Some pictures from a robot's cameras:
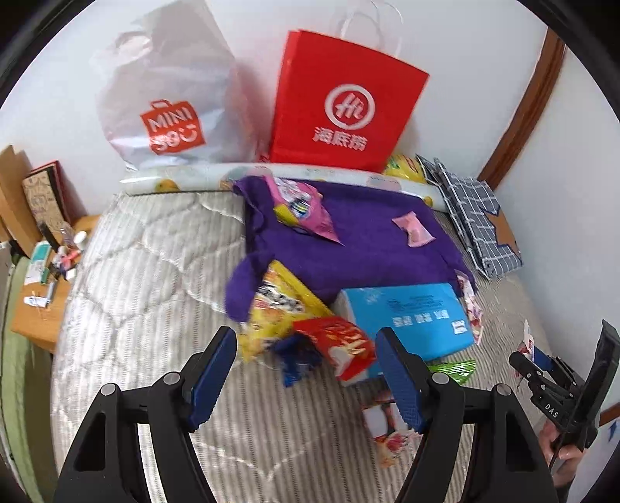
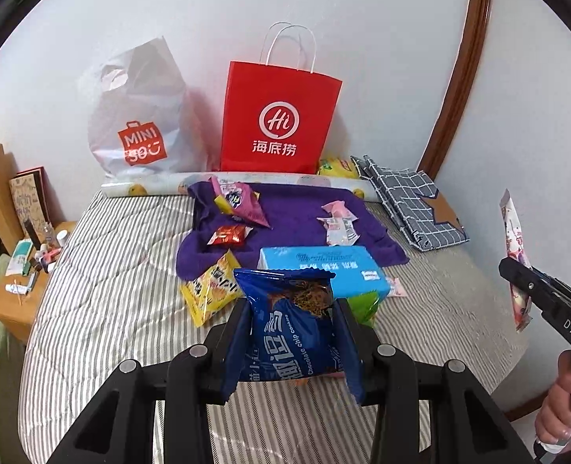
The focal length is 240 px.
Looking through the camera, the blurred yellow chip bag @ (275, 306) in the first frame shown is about 0.193 meters away.
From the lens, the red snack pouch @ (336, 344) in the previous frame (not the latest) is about 0.162 meters away.
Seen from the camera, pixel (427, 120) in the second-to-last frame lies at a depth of 0.449 meters.
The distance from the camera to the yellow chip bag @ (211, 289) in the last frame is 0.258 meters.
